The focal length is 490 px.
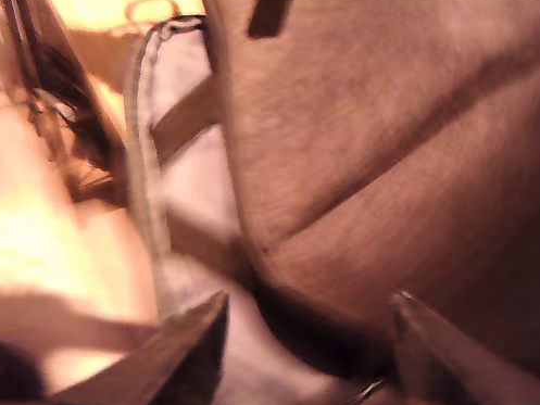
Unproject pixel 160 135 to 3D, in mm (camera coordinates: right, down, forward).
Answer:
(-56, -35, 257)

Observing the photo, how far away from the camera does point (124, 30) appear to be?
0.42 m

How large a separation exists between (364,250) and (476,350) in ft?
0.33

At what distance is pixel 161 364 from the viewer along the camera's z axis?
0.09 metres

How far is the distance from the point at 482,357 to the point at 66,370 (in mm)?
245

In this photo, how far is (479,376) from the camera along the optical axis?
0.09 meters

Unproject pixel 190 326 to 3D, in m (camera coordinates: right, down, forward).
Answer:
(-0.017, 0.027, 0.108)

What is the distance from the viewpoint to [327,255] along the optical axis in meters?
0.20

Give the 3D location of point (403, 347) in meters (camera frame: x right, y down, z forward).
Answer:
(0.033, 0.036, 0.119)

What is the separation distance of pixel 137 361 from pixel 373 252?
0.12 metres

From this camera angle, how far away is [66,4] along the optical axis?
42.2cm

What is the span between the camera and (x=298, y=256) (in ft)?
0.65

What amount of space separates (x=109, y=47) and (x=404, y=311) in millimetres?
368

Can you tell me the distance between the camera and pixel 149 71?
280 millimetres

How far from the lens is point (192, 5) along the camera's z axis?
1.523 feet

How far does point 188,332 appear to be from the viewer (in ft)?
0.34

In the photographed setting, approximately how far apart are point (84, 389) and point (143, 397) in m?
0.01
